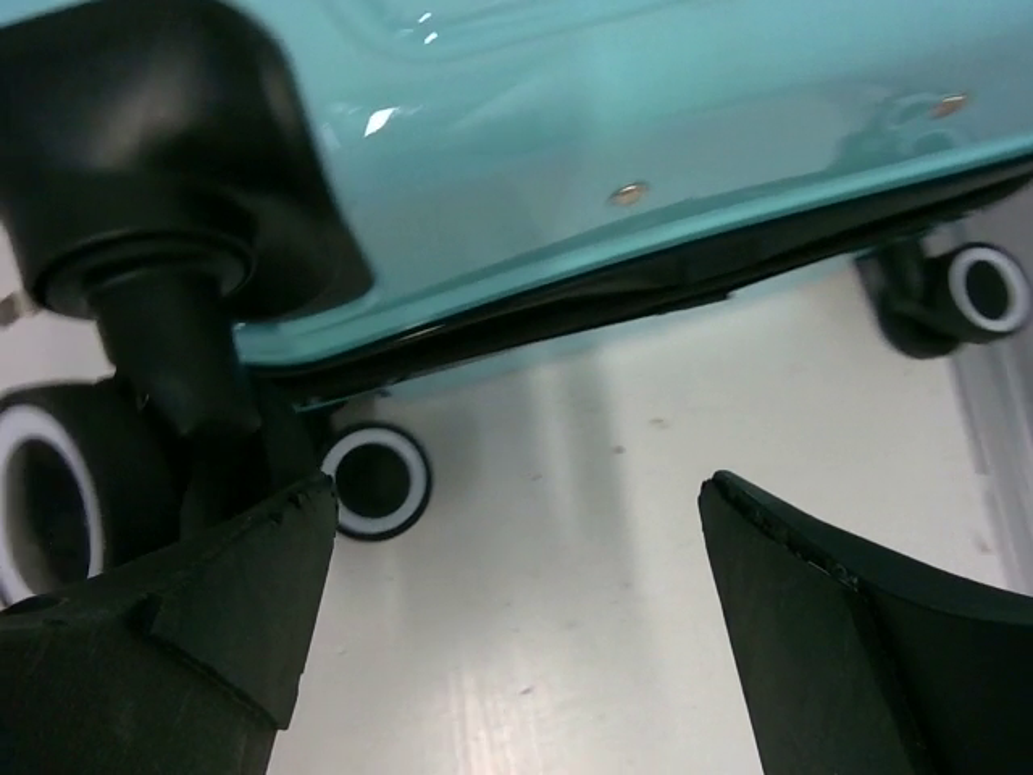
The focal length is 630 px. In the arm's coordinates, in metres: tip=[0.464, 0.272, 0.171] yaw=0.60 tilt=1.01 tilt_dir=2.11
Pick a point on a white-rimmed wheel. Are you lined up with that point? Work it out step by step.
White-rimmed wheel: pixel (375, 478)
Where the gripper would land, going straight down: (481, 489)
Gap right in the picture ≈ -0.055 m
Gap up in the picture ≈ 0.006 m
Picture right, in the arm's axes = (cos(yaw), sin(yaw)) = (cos(0.60), sin(0.60)) = (0.825, 0.565)
Picture up, in the arm's axes = (-sin(yaw), cos(yaw)) = (-0.565, 0.825)
Move = gap right × picture right + gap up × picture up = -0.055 × (0.825, 0.565) + 0.006 × (-0.565, 0.825) = (-0.049, -0.026) m
Target = tip + move = (0.464, 0.272) + (-0.049, -0.026) = (0.415, 0.246) m
Distance to move = √((-0.049)² + (-0.026)²) = 0.055 m
Lined up (within 0.02 m)? 0.055 ≥ 0.02, so no
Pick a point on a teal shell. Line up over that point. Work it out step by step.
Teal shell: pixel (648, 112)
Where the gripper would land, going straight down: (481, 489)
Gap right in the picture ≈ 0.027 m
Gap up in the picture ≈ 0.081 m
Picture right, in the arm's axes = (cos(yaw), sin(yaw)) = (cos(0.60), sin(0.60)) = (0.825, 0.565)
Picture up, in the arm's axes = (-sin(yaw), cos(yaw)) = (-0.565, 0.825)
Move = gap right × picture right + gap up × picture up = 0.027 × (0.825, 0.565) + 0.081 × (-0.565, 0.825) = (-0.023, 0.082) m
Target = tip + move = (0.464, 0.272) + (-0.023, 0.082) = (0.441, 0.354) m
Distance to move = √((-0.023)² + 0.082²) = 0.085 m
Lined up already (within 0.02 m)? 0.085 ≥ 0.02, so no
